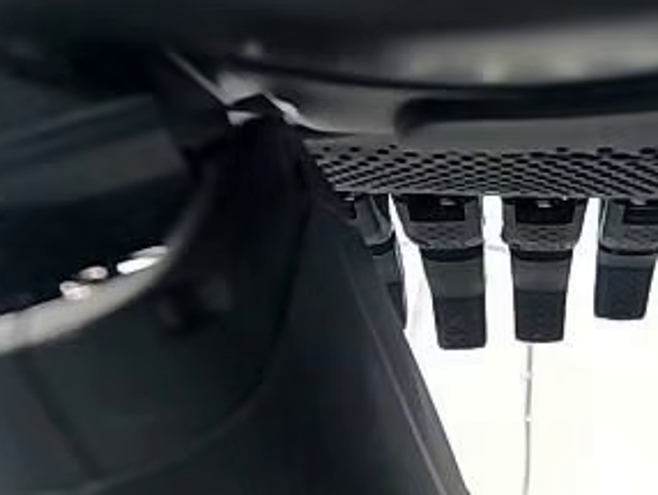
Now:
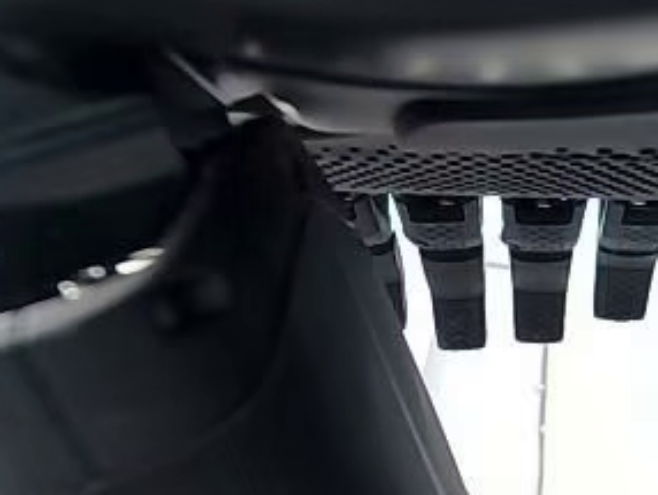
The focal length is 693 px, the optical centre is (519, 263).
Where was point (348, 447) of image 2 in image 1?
on the gripper
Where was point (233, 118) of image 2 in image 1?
on the gripper
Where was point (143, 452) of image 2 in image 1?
on the gripper
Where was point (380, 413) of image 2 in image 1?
on the gripper
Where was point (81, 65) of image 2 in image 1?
on the gripper
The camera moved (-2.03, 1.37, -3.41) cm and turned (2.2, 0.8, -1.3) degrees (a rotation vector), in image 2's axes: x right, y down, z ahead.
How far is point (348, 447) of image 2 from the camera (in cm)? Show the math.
Match in image 1: it moves with the camera, so can't triangulate
Depth ≈ 6.0 cm
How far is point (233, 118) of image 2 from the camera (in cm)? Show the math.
Match in image 1: it moves with the camera, so can't triangulate
Depth ≈ 5.8 cm
